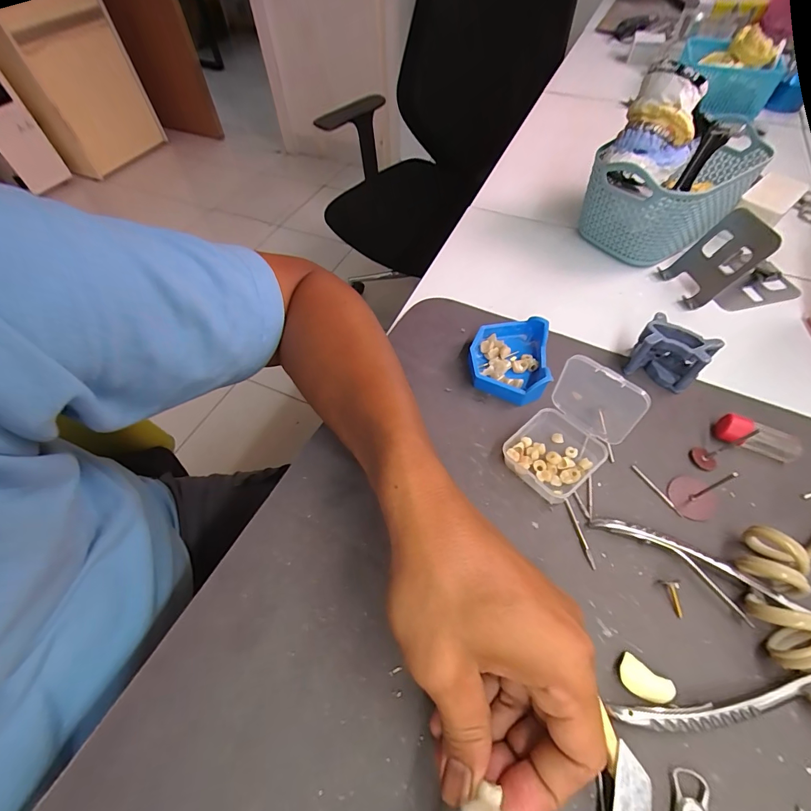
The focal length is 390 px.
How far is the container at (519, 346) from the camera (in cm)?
33.4
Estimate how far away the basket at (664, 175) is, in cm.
40.3
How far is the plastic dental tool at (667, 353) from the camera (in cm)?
32.2
